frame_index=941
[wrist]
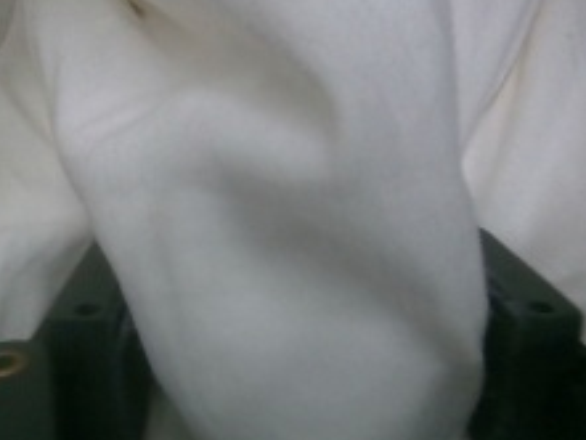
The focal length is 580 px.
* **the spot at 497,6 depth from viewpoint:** 12.8 centimeters
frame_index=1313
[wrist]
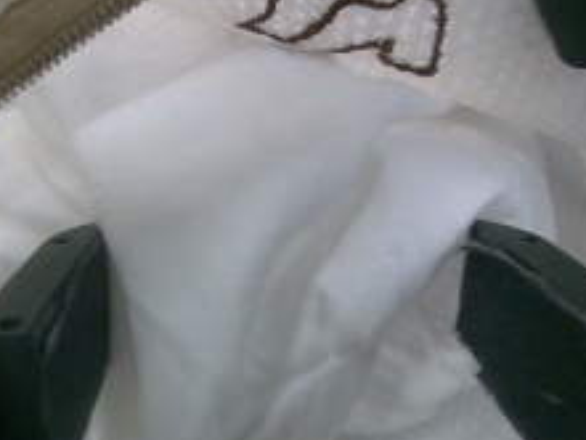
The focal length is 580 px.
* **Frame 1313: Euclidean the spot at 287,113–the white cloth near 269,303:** 3.1 centimeters
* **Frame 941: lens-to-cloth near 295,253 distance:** 7.9 centimeters
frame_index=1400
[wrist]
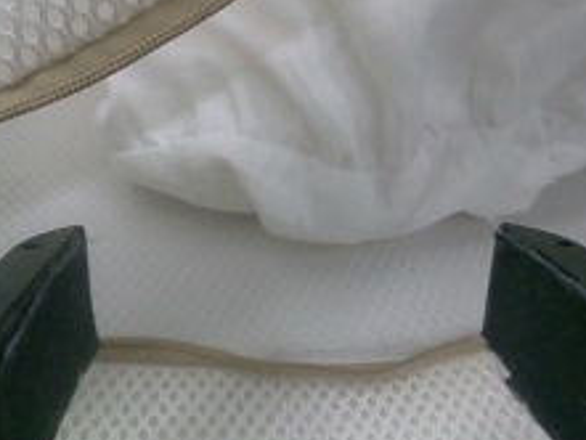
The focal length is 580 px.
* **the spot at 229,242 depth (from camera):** 18.4 centimeters
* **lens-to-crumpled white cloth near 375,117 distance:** 16.4 centimeters
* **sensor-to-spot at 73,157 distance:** 20.1 centimeters
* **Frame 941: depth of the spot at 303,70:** 7.7 centimeters
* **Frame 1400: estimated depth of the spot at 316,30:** 16.3 centimeters
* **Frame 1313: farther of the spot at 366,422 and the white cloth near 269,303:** the spot at 366,422
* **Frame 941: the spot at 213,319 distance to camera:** 7.9 centimeters
